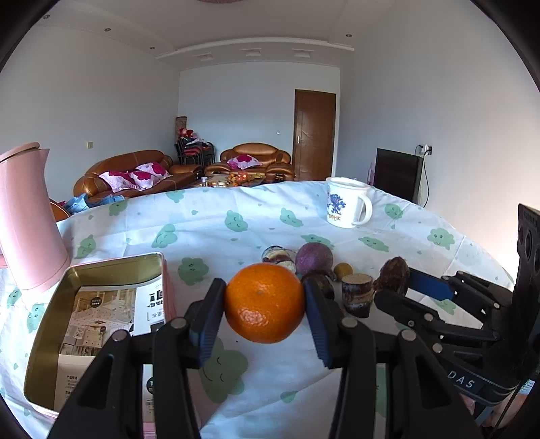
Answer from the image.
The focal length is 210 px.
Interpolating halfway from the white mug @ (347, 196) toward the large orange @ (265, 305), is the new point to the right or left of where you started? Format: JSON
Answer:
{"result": "left"}
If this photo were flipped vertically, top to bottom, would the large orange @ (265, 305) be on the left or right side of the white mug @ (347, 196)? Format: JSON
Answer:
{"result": "left"}
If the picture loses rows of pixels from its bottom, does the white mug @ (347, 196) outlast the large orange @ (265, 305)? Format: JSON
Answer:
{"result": "yes"}
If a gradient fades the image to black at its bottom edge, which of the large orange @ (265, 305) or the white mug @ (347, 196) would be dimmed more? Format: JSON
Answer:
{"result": "the large orange"}
